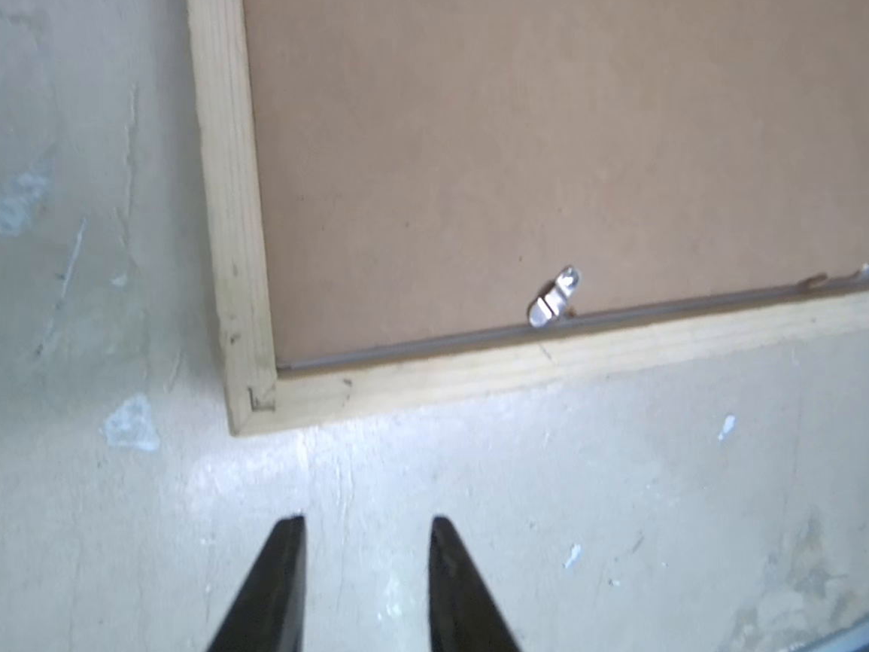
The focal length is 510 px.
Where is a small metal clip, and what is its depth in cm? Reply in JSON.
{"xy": [545, 309], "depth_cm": 18.1}
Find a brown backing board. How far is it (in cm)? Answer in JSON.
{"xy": [685, 58], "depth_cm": 18.4}
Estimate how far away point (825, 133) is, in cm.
20.1
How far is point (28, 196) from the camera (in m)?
0.14
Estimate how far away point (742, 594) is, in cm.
21.6
